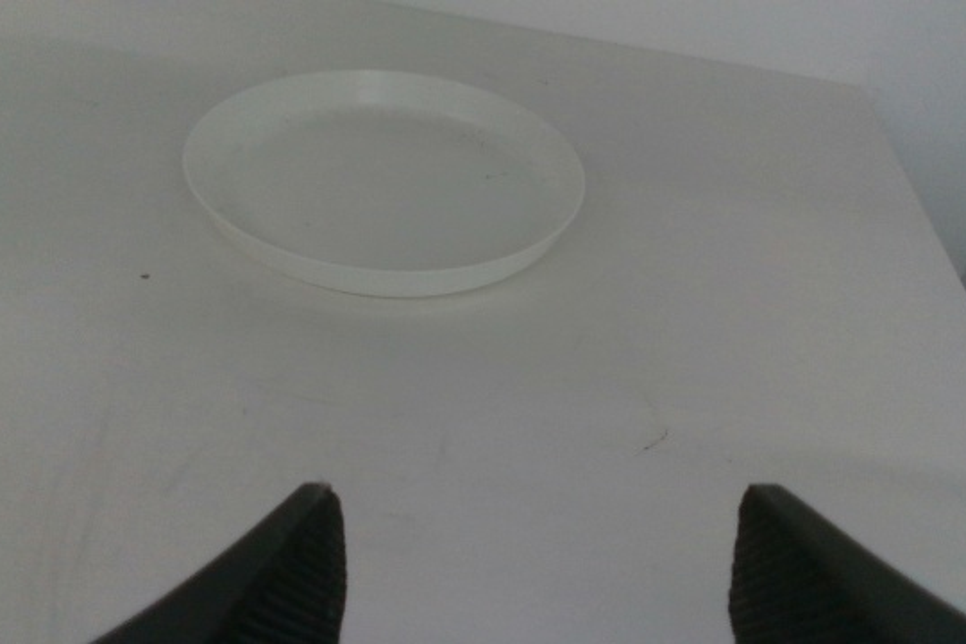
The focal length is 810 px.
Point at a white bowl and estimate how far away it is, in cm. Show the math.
Location: (383, 176)
Edges: (186, 184), (585, 184)
Size in pixels = 585 − 186 = 399 px
True size ≈ 18.5 cm
Distance = focal length × true size ÷ size in pixels = 810 × 18.5 ÷ 399 = 37.6 cm
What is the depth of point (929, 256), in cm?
42.6
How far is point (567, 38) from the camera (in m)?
0.58
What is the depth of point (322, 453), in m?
0.28
